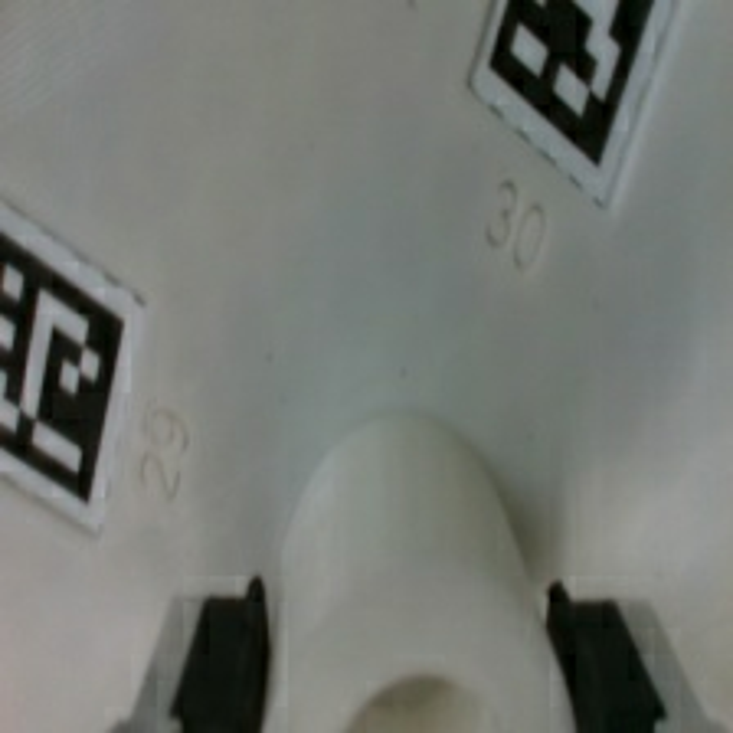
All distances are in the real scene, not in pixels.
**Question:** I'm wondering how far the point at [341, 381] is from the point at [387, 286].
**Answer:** 0.014 m.

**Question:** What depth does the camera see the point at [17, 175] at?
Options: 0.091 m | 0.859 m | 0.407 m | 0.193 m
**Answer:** 0.091 m

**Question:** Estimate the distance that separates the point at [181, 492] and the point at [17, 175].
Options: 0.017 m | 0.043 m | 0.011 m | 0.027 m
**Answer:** 0.043 m

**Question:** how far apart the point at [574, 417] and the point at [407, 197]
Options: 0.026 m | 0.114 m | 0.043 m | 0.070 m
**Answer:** 0.043 m

